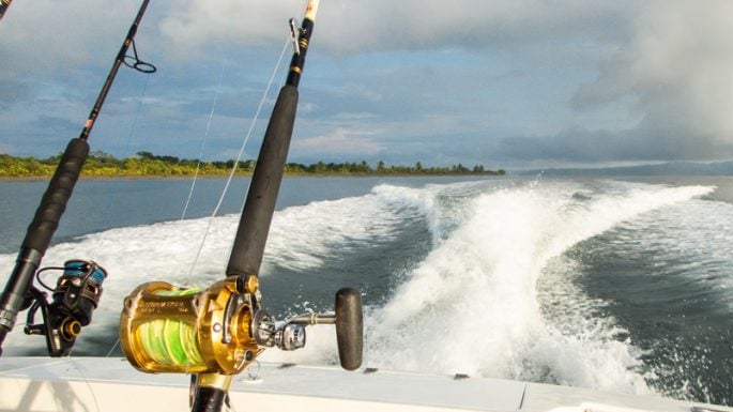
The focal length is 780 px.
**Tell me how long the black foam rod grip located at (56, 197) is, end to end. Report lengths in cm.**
About 16.5 cm.

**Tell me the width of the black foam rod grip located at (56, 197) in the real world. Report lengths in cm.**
About 3.4 cm.

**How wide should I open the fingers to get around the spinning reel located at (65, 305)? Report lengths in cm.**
About 10.1 cm.

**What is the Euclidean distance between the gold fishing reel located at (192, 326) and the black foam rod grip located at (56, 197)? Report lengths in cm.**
About 50.1 cm.

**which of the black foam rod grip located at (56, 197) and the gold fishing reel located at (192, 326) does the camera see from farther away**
The black foam rod grip.

